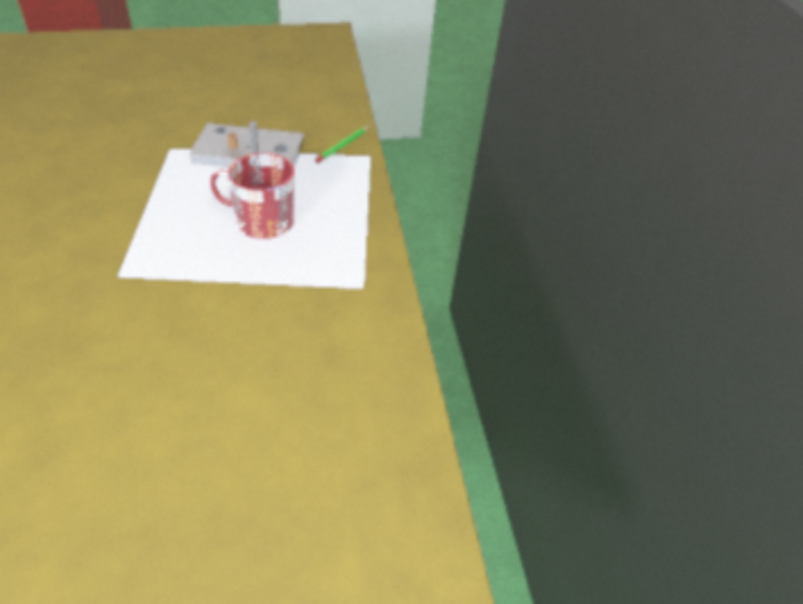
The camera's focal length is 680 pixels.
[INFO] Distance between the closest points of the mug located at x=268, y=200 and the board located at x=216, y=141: 7.1 centimeters
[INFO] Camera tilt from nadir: 46 deg
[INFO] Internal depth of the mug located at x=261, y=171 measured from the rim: 7.3 centimeters
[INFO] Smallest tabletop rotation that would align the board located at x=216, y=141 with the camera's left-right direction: 7 deg
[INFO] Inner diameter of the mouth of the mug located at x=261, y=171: 7.7 centimeters
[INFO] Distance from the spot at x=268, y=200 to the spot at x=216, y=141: 23.6 centimeters
